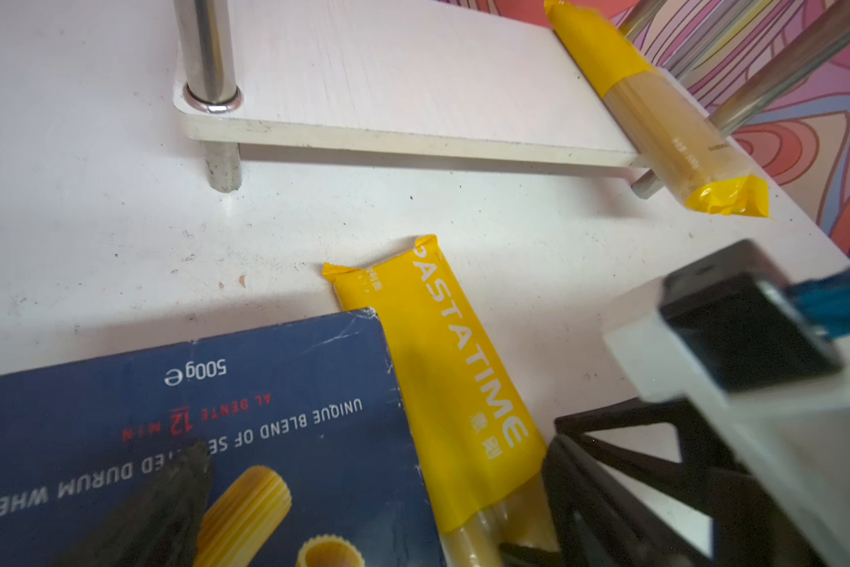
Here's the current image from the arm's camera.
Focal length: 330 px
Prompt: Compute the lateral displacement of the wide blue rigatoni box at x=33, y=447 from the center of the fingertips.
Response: Left by 9.7 cm.

